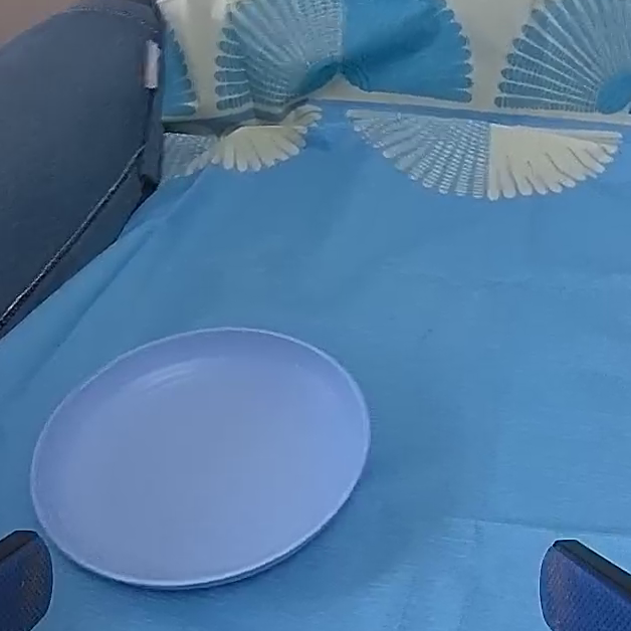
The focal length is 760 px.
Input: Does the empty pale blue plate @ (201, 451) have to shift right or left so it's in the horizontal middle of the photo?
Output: right
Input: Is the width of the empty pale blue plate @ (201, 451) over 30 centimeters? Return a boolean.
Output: false
